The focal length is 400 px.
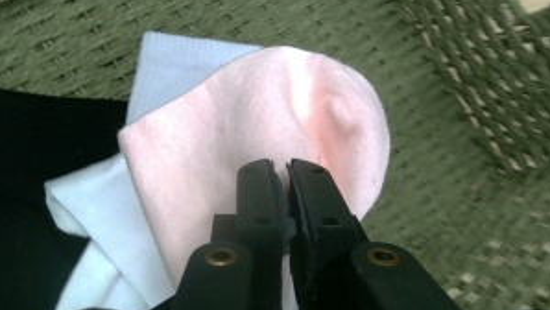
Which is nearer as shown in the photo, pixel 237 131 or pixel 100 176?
pixel 237 131

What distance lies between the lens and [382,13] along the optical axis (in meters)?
0.281

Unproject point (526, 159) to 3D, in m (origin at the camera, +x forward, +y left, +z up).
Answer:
(0.267, -0.159, -0.003)

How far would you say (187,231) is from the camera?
14.5 cm

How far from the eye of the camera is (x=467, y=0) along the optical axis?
9.71 inches

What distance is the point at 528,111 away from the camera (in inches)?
9.84

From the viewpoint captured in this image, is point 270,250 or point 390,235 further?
point 390,235

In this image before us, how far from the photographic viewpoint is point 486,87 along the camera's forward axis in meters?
0.265

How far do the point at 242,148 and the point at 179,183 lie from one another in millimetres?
31

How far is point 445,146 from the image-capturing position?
28.1 cm

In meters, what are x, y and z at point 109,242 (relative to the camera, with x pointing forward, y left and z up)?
(0.180, 0.077, -0.041)

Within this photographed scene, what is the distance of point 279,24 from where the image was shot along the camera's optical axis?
0.840 feet

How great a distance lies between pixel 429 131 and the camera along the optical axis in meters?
0.278

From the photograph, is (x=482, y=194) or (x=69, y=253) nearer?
(x=69, y=253)

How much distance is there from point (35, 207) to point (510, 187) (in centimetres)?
27.5

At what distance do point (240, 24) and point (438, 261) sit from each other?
180mm

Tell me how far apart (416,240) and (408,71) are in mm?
113

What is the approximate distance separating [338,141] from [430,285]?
74 millimetres

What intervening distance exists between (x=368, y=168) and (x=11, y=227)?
6.29 inches

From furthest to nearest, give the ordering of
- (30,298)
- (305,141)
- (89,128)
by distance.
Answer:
1. (89,128)
2. (30,298)
3. (305,141)

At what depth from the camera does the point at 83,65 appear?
0.700 ft

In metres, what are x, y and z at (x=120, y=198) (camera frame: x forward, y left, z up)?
(0.182, 0.073, -0.020)

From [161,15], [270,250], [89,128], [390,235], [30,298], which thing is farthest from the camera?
[390,235]
